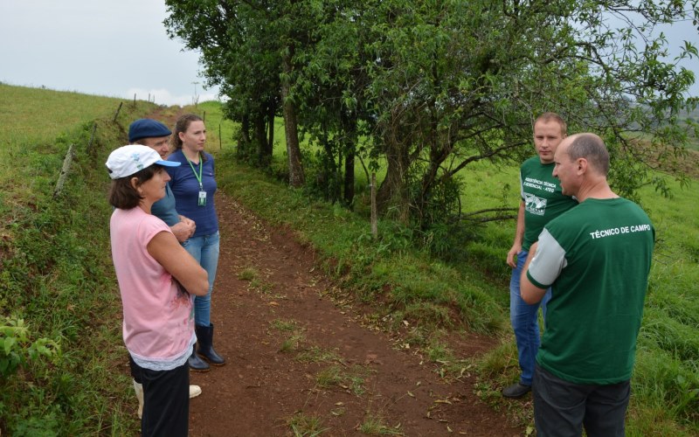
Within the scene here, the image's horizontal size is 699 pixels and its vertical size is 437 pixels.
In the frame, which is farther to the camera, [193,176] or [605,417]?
[193,176]

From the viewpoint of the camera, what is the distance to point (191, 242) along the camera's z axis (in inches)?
167

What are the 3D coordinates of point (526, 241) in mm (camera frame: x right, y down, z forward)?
(1478, 193, 3811)

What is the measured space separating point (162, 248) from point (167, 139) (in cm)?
172

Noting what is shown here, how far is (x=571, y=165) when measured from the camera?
2.46 meters

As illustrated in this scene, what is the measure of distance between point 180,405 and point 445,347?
3589 mm

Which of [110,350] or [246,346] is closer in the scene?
[110,350]

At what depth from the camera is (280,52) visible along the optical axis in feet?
37.0

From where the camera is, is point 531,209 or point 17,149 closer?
point 531,209

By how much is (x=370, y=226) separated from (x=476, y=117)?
2786 millimetres

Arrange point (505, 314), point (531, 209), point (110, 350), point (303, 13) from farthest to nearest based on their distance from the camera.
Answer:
point (303, 13)
point (505, 314)
point (110, 350)
point (531, 209)

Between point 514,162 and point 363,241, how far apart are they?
10.8 feet

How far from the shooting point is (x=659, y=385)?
3.94 m

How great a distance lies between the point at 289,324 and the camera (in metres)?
6.06

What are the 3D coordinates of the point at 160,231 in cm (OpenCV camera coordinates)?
(-100, 7, 240)

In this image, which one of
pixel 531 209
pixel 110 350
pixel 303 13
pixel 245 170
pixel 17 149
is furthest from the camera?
pixel 245 170

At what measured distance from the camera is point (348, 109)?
1061 cm

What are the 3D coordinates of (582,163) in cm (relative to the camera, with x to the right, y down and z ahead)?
(124, -30, 243)

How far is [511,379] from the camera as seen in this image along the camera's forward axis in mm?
4527

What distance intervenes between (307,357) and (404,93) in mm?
4594

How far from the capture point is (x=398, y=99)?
293 inches

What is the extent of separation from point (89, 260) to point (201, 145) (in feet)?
10.9

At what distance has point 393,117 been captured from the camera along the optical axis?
8.00 meters
